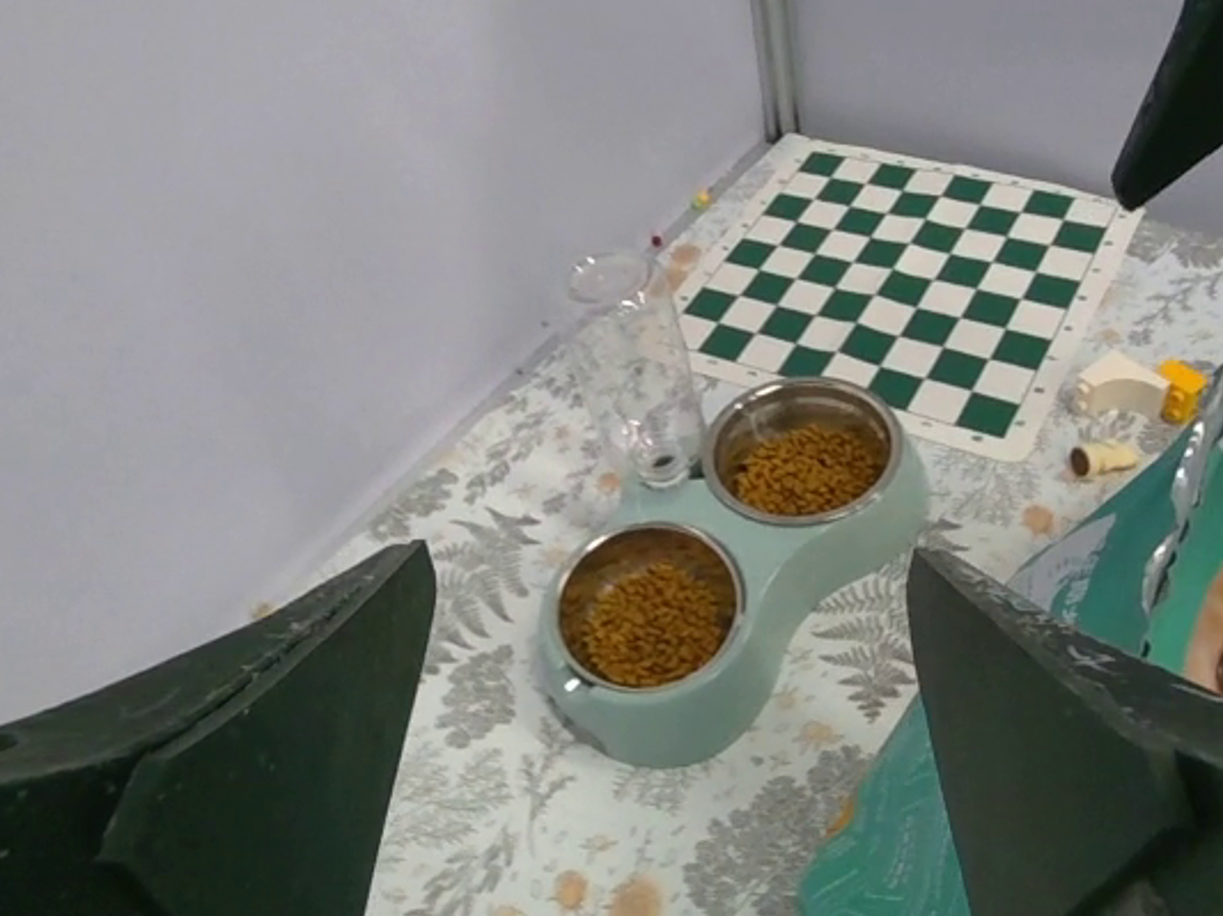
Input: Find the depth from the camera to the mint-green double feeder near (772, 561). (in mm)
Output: approx. 608 mm
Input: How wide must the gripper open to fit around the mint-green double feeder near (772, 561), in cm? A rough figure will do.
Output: approx. 15 cm
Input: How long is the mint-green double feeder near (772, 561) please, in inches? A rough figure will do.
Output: approx. 12 in
